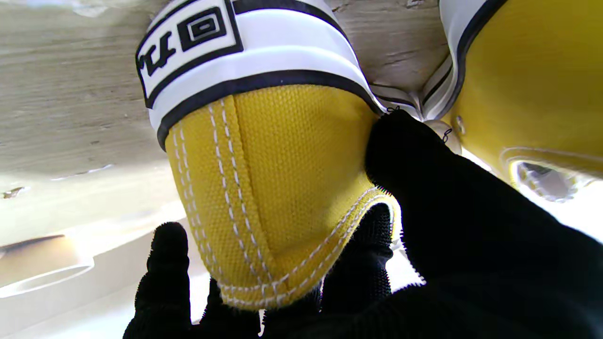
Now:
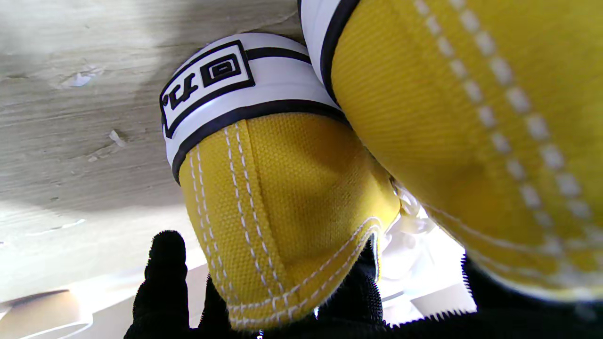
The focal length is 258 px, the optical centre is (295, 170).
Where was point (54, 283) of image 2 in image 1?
[52, 228]
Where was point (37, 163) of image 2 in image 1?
[98, 104]
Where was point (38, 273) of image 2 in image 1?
[42, 218]
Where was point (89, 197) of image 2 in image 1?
[129, 141]
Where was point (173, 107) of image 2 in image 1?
moved
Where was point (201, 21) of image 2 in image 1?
out of view
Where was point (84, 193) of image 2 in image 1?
[127, 137]
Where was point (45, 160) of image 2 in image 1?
[108, 101]
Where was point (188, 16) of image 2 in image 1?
out of view
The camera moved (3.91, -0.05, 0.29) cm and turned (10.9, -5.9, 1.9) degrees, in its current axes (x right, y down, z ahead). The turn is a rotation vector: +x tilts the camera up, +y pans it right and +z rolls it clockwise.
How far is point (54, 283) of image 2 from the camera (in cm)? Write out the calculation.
In image 1: (52, 228)
Lens distortion: small
Corrected for the turn = (52, 228) rotated by (-10.9, 5.9, -1.9) degrees = (88, 282)
Parallax in x = 88 - 54 = 34 px
Pixels from centre = 88 - 295 = -207 px
Depth = (focal length × move right - pixels from centre × move ahead) / parallax = (258 × 3.91 - (-207) × 0.29) / 34 = (1008.78 - (-60.03)) / 34 = 1068.81 / 34 = 31.4 cm
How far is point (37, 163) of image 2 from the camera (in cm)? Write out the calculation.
In image 1: (98, 104)
Lens distortion: small
Corrected for the turn = (98, 104) rotated by (-10.9, 5.9, -1.9) degrees = (140, 163)
Parallax in x = 140 - 37 = 103 px
Pixels from centre = 140 - 295 = -155 px
Depth = (focal length × move right - pixels from centre × move ahead) / parallax = (258 × 3.91 - (-155) × 0.29) / 103 = (1008.78 - (-44.95)) / 103 = 1053.73 / 103 = 10.2 cm
